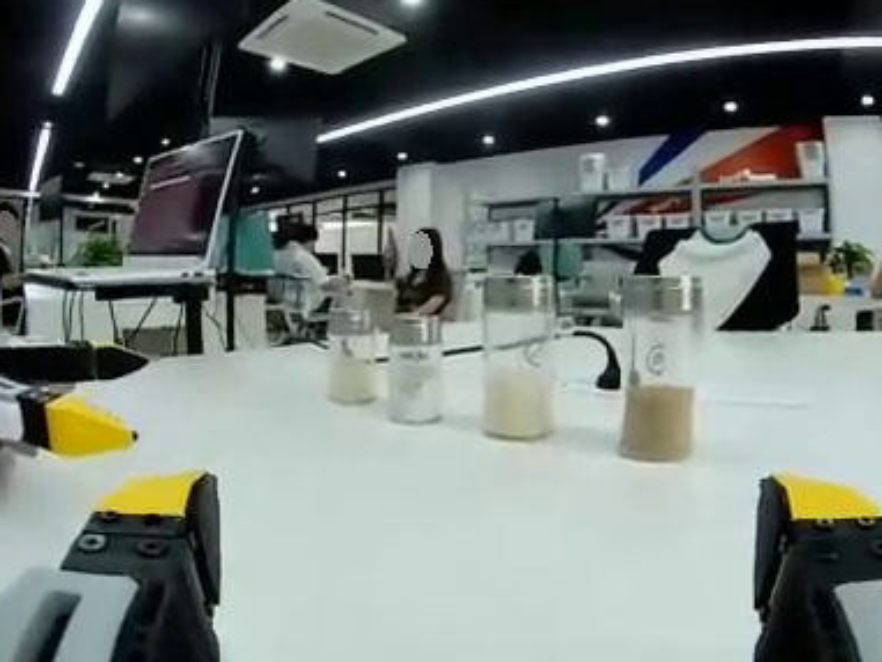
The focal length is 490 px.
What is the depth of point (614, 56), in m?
4.038
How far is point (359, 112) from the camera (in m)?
5.137
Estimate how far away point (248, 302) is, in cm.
200.3
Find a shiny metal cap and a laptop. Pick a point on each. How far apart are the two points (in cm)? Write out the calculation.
Shiny metal cap: pixel (505, 292), depth ≈ 34.3 cm
Laptop: pixel (177, 230), depth ≈ 72.0 cm
Gap in the image plane ≈ 55.5 cm
Depth gap = 72.0 − 34.3 = 37.7 cm
Total distance = √(gap in the image plane² + depth gap²) = √(55.5² + 37.7²) = 67.1 cm
